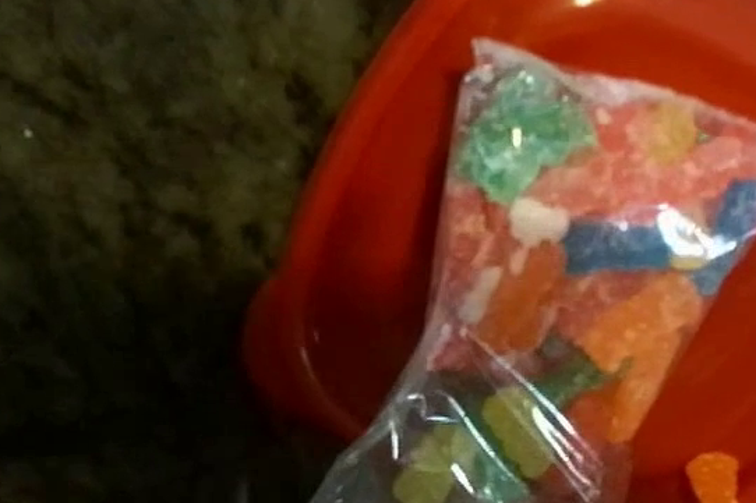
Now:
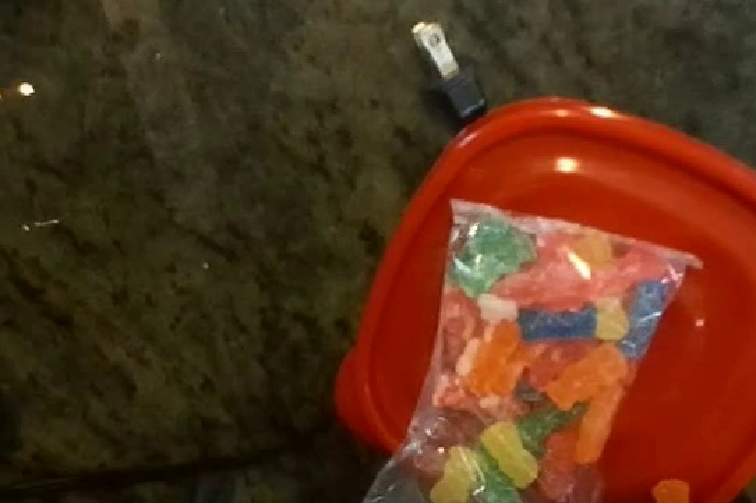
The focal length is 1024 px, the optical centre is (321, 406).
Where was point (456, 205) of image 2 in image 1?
[487, 50]
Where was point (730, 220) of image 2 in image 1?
out of view
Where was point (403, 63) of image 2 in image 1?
out of view
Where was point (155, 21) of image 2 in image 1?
out of view
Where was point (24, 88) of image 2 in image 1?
out of view
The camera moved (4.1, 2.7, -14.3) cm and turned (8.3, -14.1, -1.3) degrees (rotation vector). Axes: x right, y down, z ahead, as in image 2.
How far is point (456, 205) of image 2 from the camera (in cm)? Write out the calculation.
Same point in image 1: (487, 50)
Lens distortion: small
Corrected for the turn = (487, 50) rotated by (-8.3, 14.1, 1.3) degrees = (757, 197)
Disparity in x = 757 - 456 = 301 px
Pixels from centre = 757 - 321 = 436 px
Depth = (focal length * move right - pixels from centre * move ahead) / disparity = (1024 * 4.1 - 436 * (-14.3)) / 301 = (4198.4 - (-6234.8)) / 301 = 10433.2 / 301 = 34.7 cm
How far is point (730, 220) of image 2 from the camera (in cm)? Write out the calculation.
Same point in image 1: out of view, so can't triangulate
Depth ~ 35.1 cm
